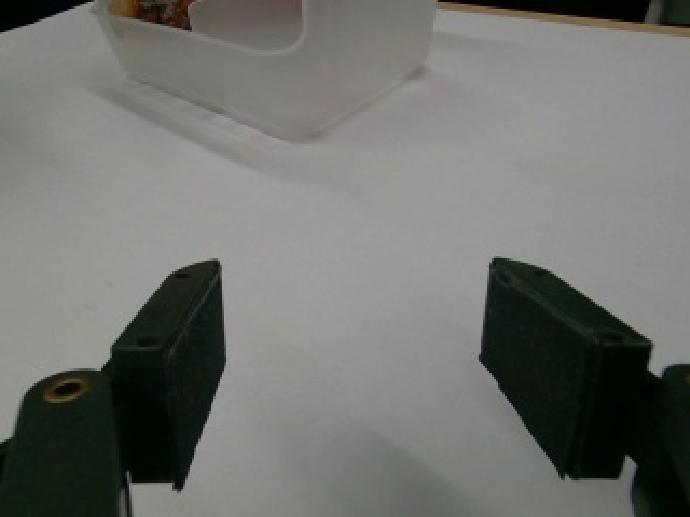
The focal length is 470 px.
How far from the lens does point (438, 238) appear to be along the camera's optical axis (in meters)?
0.20

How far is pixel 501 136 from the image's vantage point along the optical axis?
0.25m

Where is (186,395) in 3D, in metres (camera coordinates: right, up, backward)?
(-0.026, -0.022, -0.074)

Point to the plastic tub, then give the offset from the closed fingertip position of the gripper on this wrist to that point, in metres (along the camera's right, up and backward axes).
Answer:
[290,65], offset (-0.028, 0.103, -0.114)

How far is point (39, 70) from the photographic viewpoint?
38.8 centimetres

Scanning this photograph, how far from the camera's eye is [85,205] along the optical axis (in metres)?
0.24

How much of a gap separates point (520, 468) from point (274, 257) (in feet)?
0.38

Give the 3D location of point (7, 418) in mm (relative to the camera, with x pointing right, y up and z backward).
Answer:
(-114, -54, -149)

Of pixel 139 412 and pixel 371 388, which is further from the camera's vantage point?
pixel 371 388

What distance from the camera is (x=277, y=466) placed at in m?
0.13

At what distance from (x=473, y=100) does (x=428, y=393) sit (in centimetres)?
19.8

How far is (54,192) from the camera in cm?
24.8

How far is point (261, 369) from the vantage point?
0.512ft

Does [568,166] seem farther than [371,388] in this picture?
Yes

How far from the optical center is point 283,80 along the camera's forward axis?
233mm

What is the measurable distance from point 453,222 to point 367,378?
84 mm

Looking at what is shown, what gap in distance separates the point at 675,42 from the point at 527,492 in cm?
32.4

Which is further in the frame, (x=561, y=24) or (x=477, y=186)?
(x=561, y=24)
